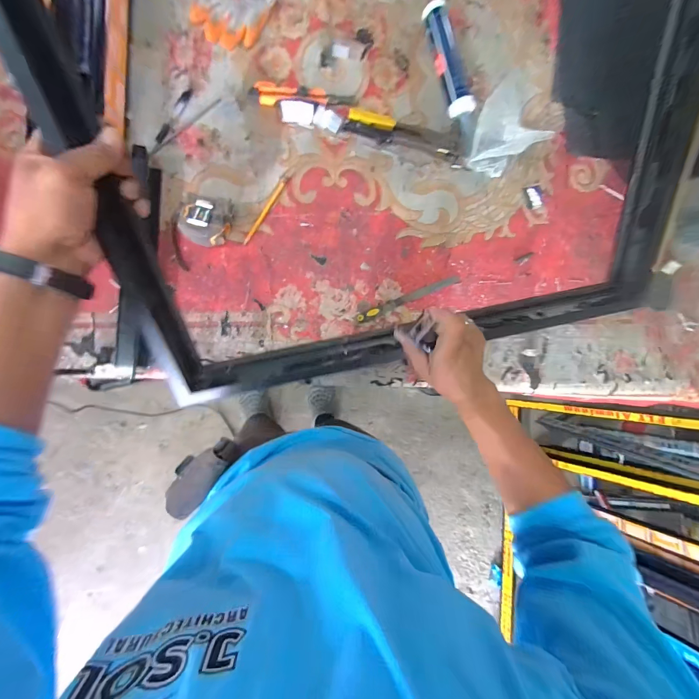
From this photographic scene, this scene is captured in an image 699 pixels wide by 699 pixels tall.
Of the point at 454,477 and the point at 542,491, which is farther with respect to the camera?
the point at 454,477

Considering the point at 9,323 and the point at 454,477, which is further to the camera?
the point at 454,477

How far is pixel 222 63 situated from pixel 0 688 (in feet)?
2.855

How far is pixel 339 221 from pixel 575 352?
56.2 cm

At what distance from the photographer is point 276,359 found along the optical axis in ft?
1.473

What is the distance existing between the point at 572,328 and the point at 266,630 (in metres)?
0.762

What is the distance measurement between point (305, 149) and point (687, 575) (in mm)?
1662

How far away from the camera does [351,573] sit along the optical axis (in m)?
0.242

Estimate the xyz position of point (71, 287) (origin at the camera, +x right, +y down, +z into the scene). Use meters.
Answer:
(-0.254, -0.056, 0.305)

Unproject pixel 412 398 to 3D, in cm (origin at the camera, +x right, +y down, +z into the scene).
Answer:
(26.7, 21.0, 142.4)

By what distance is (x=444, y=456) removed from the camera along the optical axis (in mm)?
1444

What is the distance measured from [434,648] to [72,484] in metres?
1.549

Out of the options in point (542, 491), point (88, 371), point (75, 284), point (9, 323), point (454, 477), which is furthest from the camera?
point (454, 477)

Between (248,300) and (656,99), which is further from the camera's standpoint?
(248,300)

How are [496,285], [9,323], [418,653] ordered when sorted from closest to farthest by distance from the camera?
[418,653]
[9,323]
[496,285]

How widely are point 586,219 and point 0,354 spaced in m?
0.971

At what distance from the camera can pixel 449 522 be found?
1.441 m

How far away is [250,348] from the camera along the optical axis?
0.617 metres

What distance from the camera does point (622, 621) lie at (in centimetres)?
26.3

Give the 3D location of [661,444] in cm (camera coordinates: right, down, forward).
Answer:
(122.4, 37.2, 130.9)

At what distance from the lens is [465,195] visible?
0.712 meters

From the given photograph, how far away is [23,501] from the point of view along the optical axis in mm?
283

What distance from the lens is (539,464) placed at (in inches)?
15.20
